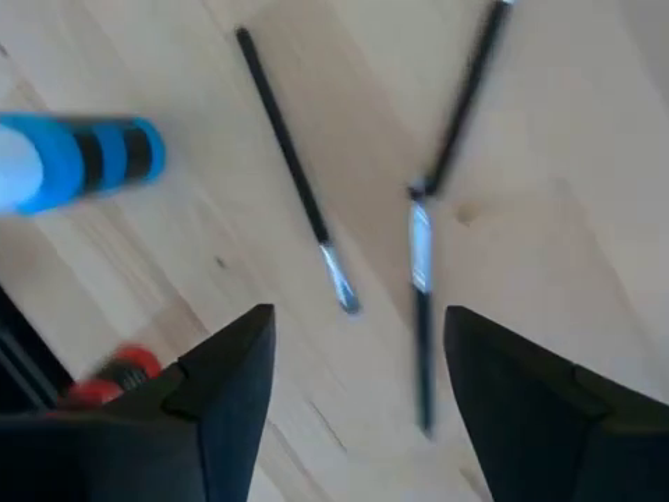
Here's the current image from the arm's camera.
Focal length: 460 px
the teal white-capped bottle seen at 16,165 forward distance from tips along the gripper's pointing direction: 4.0 cm.
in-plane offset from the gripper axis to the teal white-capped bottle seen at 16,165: Left 10.3 cm and up 3.1 cm.
